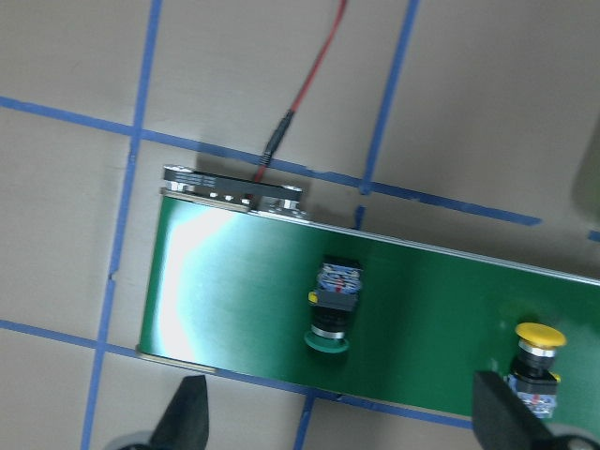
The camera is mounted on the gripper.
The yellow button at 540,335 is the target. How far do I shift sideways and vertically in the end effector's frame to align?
right 192 millimeters, down 60 millimeters
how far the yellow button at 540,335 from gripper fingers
~291 millimeters
